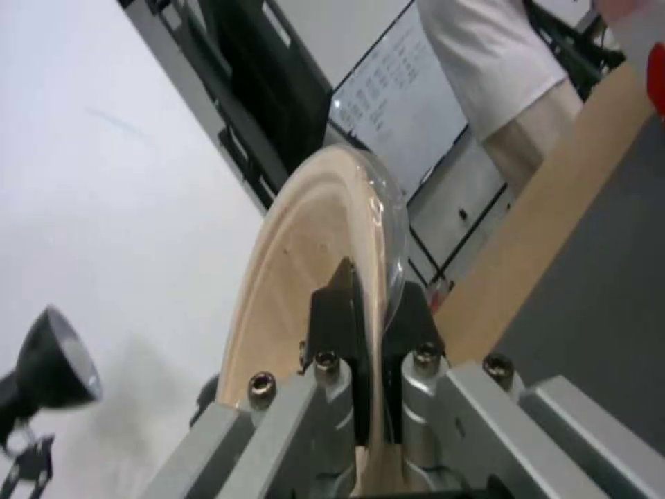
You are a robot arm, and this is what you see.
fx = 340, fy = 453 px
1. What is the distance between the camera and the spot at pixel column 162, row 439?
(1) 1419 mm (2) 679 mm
(2) 679 mm
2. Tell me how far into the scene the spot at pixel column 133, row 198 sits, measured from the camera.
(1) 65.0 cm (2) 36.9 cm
(1) 65.0 cm
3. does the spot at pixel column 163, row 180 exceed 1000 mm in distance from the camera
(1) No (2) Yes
(1) No
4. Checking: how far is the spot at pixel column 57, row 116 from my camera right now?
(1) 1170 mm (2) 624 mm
(2) 624 mm
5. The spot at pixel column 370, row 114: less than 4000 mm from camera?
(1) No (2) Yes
(2) Yes
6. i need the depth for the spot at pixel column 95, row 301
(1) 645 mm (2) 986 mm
(1) 645 mm
